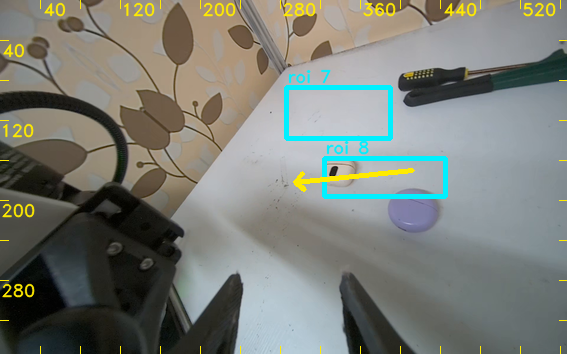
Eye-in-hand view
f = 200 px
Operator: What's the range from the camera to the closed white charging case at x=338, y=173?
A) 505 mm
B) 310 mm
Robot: B) 310 mm
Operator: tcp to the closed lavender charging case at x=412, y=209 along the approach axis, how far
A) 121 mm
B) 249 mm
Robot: A) 121 mm
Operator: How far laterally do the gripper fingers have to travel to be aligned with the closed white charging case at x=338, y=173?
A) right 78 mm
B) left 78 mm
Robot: A) right 78 mm
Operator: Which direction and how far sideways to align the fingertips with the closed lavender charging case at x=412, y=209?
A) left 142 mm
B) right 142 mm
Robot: B) right 142 mm
